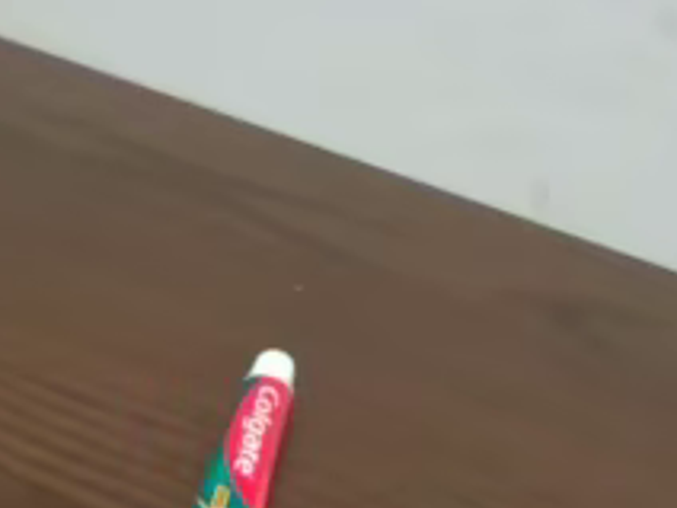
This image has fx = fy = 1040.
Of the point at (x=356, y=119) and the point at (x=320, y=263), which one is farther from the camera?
point at (x=356, y=119)
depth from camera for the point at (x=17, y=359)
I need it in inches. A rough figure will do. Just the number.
16
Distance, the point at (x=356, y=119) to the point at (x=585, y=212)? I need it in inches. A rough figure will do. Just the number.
6
